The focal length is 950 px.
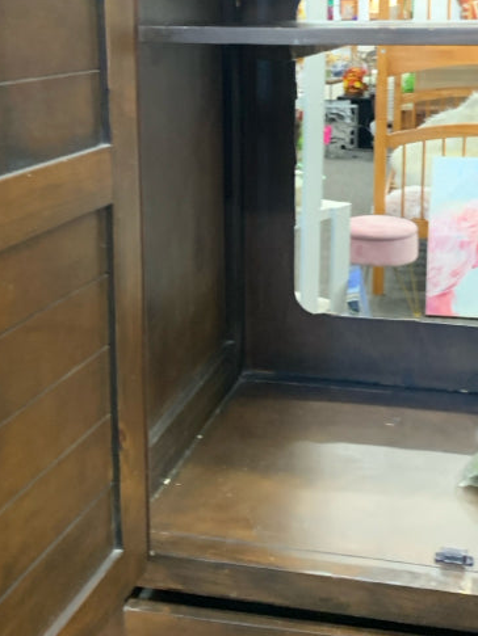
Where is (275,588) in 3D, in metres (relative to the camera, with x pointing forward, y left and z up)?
(1.32, -0.05, -0.36)

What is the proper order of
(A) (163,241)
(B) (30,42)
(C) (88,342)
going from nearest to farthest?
1. (B) (30,42)
2. (C) (88,342)
3. (A) (163,241)

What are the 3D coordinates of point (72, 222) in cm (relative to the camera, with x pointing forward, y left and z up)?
(107, 18, 11)

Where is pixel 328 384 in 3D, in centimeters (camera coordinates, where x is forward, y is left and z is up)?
(184, -17, -13)

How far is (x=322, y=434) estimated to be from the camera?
1.67m

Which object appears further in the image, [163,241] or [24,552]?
[163,241]

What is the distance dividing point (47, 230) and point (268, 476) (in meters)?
0.67

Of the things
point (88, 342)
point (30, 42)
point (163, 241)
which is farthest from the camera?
point (163, 241)

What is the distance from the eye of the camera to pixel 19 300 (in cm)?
98

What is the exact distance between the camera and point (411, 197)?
169cm

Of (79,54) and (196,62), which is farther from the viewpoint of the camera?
(196,62)

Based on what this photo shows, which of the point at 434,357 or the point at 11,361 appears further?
the point at 434,357

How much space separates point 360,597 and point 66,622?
15.0 inches

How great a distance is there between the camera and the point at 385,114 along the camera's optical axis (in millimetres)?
1666

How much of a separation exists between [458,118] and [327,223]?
31cm

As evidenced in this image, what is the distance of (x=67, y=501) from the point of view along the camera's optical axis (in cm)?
114

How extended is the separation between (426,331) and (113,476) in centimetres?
73

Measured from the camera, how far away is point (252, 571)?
52.2 inches

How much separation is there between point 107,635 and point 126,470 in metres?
0.29

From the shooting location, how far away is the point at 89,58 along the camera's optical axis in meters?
1.07

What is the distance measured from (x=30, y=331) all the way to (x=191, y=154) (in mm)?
659

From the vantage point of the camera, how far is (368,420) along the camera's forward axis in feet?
5.60

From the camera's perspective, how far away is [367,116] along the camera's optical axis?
5.52 feet
